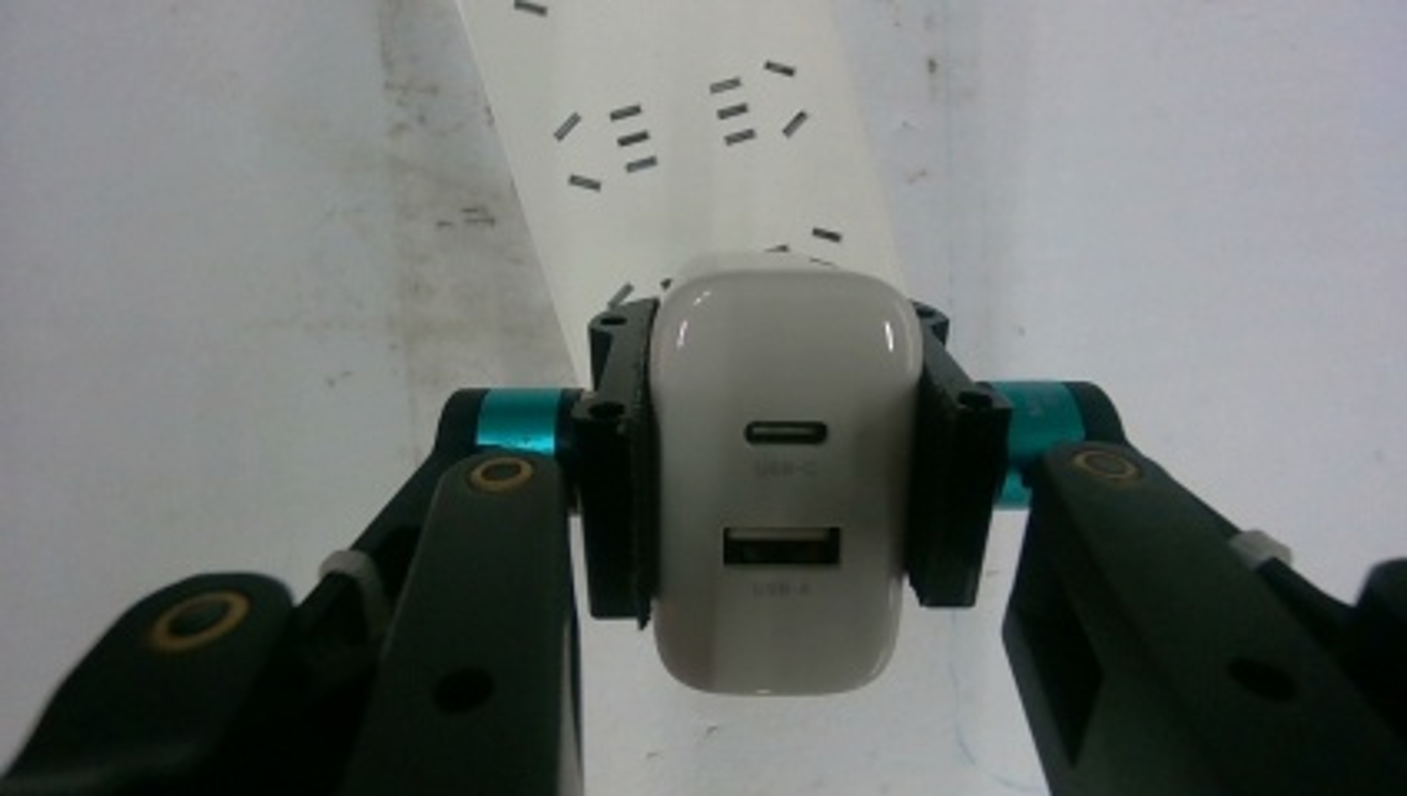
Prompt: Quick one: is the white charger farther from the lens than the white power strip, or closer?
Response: closer

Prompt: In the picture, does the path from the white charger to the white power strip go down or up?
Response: up

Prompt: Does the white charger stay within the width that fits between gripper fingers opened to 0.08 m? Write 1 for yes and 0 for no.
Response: 1

